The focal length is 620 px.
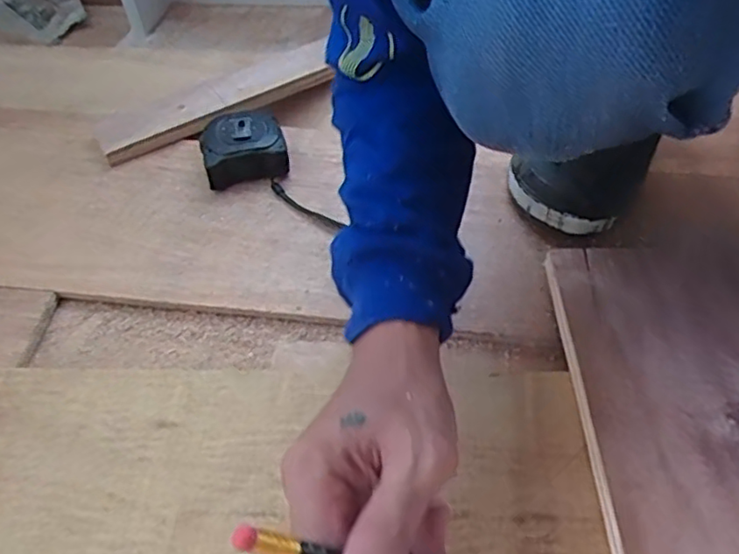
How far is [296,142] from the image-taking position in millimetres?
680

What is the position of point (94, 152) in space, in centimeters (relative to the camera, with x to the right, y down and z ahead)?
(-29.8, -13.5, 65.6)

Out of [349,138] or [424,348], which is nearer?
[424,348]

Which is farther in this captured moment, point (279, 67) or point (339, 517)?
point (279, 67)

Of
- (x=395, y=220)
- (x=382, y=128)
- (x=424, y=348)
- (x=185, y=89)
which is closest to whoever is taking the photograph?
(x=424, y=348)

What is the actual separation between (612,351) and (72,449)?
0.39 m

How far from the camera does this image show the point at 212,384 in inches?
18.15

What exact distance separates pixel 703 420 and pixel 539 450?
4.22 inches

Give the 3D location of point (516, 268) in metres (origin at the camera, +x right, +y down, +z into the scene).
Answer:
(0.130, -0.008, 0.559)

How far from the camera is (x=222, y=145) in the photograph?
607 mm

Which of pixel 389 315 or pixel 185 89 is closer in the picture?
pixel 389 315

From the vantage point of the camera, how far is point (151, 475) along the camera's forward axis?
1.361 feet

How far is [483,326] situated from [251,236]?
0.23m

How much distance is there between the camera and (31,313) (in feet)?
1.71

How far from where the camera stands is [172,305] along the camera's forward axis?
0.54m

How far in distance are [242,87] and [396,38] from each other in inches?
15.05

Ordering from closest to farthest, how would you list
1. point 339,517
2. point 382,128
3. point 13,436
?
1. point 339,517
2. point 382,128
3. point 13,436

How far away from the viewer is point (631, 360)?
1.474 ft

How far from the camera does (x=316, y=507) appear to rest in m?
0.26

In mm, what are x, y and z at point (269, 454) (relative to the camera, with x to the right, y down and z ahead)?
(-69, 122, 427)

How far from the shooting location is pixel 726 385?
43.7 centimetres

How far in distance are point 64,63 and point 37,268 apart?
382mm

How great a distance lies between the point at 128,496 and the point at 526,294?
349 mm
